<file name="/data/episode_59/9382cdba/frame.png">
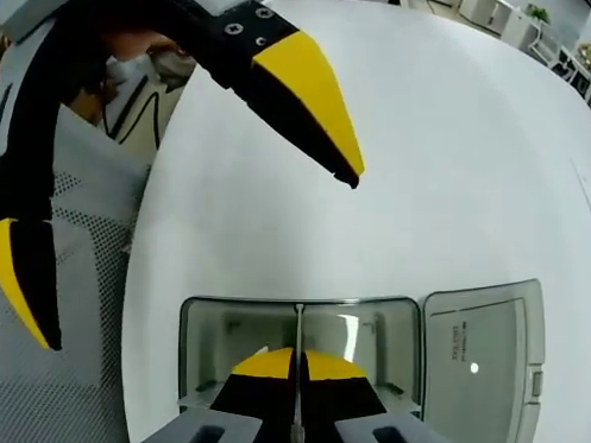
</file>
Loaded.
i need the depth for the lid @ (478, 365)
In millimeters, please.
It's about 103 millimetres away.

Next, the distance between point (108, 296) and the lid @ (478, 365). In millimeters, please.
Estimated: 290 millimetres.

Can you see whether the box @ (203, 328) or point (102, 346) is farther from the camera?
Point (102, 346) is further.

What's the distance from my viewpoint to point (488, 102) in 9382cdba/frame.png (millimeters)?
About 237 millimetres.

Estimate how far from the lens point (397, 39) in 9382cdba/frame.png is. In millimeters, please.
It's about 299 millimetres away.

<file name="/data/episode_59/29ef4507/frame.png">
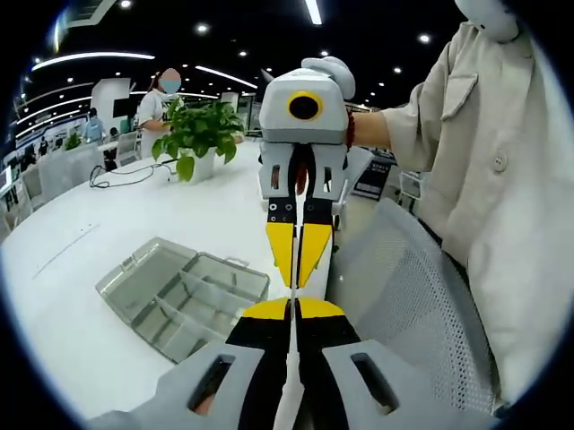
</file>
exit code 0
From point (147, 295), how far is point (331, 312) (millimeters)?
Around 243 millimetres, point to point.

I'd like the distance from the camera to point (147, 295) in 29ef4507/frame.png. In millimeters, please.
Approximately 182 millimetres.

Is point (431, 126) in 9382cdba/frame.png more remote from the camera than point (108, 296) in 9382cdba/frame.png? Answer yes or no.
Yes

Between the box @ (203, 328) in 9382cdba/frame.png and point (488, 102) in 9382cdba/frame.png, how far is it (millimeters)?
About 398 millimetres, straight-line.

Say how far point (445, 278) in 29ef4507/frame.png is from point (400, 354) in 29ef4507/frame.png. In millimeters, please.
Best guess: 92 millimetres.

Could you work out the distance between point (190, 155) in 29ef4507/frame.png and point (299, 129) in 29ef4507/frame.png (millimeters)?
560 millimetres or so.

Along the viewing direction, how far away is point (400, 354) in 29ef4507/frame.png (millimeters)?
It's about 131 millimetres away.

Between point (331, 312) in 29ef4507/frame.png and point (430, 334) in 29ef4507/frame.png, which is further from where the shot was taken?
Point (430, 334) in 29ef4507/frame.png, by depth.

